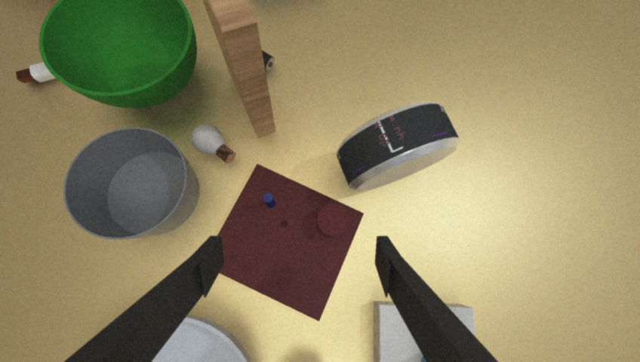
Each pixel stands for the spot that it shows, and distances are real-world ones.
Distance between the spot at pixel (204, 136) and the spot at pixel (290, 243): 10.9 centimeters
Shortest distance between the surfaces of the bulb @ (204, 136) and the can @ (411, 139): 8.4 centimeters
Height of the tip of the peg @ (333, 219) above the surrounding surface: 1.9 centimeters
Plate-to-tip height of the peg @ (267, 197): 2.6 centimeters
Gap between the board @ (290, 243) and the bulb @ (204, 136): 1.9 centimeters
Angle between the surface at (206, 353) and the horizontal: 0 deg
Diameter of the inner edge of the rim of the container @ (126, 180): 7.7 centimeters
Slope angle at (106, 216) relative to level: 81 deg
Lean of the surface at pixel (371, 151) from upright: 46 deg
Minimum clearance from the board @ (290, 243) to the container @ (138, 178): 2.8 centimeters
